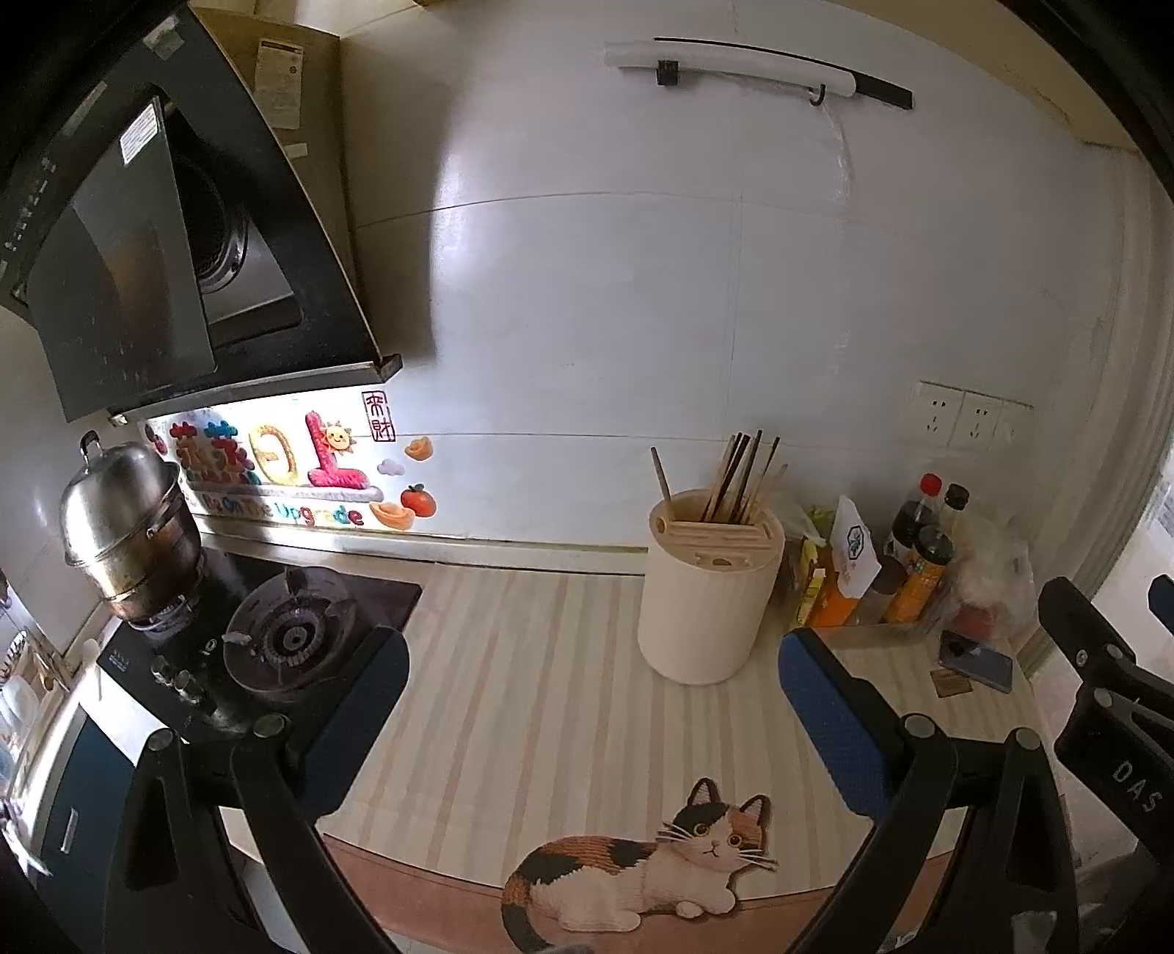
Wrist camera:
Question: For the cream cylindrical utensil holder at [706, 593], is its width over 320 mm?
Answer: no

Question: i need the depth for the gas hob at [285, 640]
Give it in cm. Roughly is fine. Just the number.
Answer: 51

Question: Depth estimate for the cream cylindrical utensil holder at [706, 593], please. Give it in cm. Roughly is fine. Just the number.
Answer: 41

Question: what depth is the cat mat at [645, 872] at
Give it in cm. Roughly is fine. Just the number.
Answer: 31

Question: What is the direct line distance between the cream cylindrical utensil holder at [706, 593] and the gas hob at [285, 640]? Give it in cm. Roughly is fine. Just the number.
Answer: 57

